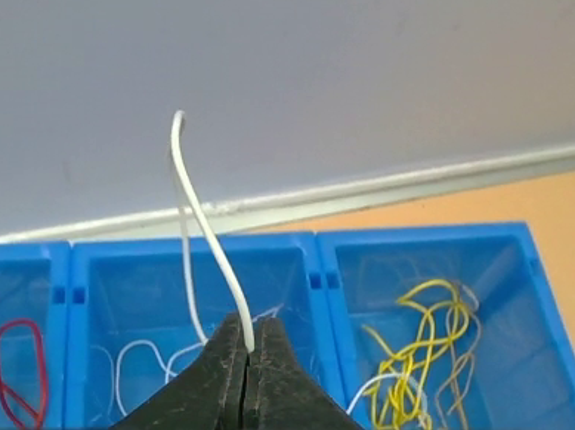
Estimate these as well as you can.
How much greater is the camera distance to point (543,36) than to point (22,398)? No need to be exact.
=> 0.08 m
Camera-to-point (246,408) range? No need to be exact.
=> 0.09 m
Judging by depth only, is point (494,136) nearer to the viewer than point (424,2)?
=> no
What distance is point (498,80) from the camera at? No need to be exact.
=> 0.50 m
Tell me how far into the scene point (290,222) sits, measured from the camera. No need to be exact.
=> 0.53 m
